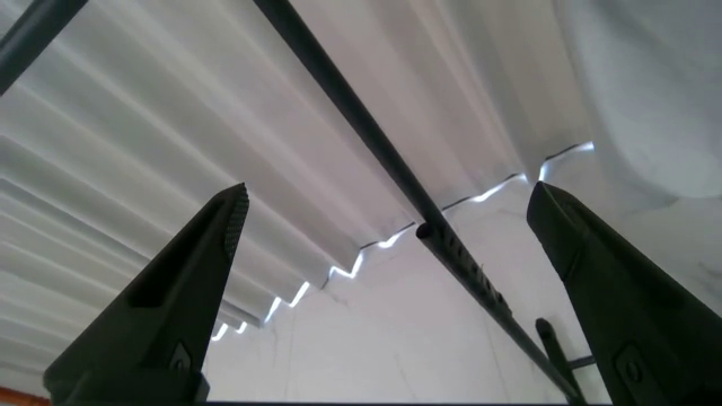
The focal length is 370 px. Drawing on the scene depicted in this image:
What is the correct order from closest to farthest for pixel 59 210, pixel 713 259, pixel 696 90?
pixel 696 90, pixel 713 259, pixel 59 210

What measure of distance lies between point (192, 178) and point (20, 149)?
48.7cm

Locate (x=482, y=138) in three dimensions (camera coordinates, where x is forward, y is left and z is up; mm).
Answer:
(1211, -410, 218)

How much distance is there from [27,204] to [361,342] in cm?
122.6

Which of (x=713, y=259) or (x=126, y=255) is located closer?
(x=713, y=259)

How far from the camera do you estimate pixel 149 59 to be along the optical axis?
3.131 ft

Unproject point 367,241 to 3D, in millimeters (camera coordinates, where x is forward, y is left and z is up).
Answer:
(1573, -37, -163)

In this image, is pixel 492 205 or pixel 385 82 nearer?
pixel 385 82

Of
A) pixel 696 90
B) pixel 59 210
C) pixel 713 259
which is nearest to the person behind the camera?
pixel 696 90

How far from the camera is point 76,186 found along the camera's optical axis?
46.06 inches

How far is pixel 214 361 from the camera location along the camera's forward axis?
5.737ft

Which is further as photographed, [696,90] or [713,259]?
[713,259]

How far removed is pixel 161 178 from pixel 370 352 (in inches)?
36.06

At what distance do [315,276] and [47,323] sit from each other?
129.1 cm

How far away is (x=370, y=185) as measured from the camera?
52.64 inches

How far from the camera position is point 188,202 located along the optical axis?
1.253m

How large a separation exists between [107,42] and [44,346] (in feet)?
5.766

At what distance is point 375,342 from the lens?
51.28 inches

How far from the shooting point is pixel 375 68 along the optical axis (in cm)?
102.7

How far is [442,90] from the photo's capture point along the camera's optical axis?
1.081 meters

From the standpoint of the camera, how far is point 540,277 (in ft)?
3.604

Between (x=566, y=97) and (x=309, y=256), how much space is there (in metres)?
1.089

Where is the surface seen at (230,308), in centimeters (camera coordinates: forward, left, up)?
(162.1, 56.8, -46.5)
